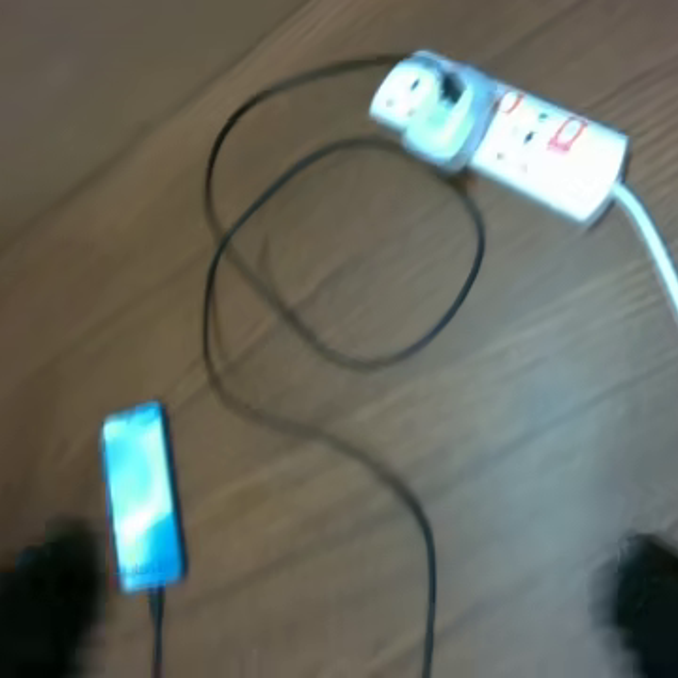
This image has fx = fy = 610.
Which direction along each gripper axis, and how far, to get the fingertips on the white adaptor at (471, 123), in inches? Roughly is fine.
To get to the white adaptor at (471, 123): 3 in to the right, 1 in up and 15 in forward.
